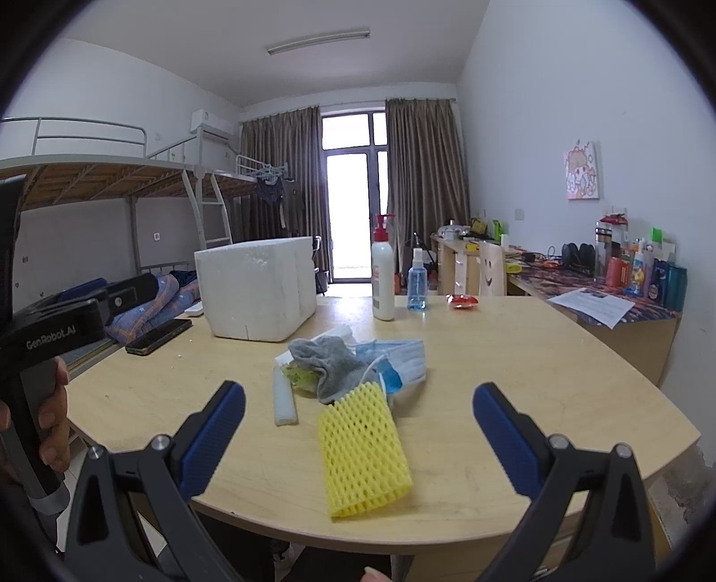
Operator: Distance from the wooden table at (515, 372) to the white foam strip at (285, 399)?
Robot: 290 mm or so.
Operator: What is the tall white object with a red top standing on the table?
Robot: It is a pump bottle.
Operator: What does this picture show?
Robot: A gripper's two jaws reach over a wooden table holding a yellow foam net, a grey cloth, a face mask, bottles and a white foam box, in a room with a bunk bed and curtains.
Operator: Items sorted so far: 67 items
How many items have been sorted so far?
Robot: 67 items
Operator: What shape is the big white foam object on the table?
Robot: Box-shaped, like a block
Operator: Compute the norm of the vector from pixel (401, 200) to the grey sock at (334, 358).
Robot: I get 3582 mm.
